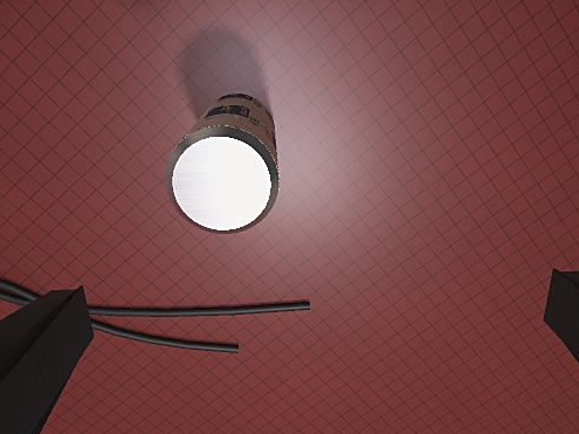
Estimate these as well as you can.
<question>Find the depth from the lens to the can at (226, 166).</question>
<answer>8.2 inches</answer>
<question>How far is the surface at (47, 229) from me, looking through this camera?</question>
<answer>14.1 inches</answer>
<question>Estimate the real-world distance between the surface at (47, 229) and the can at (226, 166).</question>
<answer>8.7 inches</answer>
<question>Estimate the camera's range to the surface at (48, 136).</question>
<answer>13.0 inches</answer>
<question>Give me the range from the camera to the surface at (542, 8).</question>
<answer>12.4 inches</answer>
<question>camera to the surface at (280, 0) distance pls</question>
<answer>12.0 inches</answer>
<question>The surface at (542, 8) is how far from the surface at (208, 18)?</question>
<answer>9.0 inches</answer>
